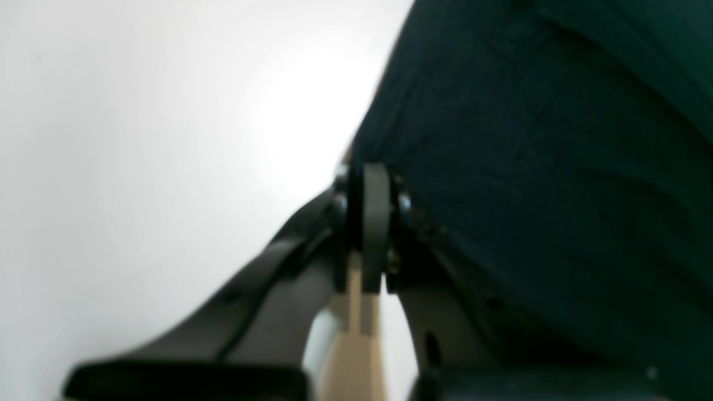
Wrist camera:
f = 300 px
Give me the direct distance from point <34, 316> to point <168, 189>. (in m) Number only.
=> 0.052
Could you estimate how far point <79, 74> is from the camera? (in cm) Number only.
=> 10.2
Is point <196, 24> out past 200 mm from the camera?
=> no
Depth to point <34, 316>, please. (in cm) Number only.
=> 8.8
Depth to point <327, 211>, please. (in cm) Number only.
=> 9.5
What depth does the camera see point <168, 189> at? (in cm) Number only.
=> 10.3
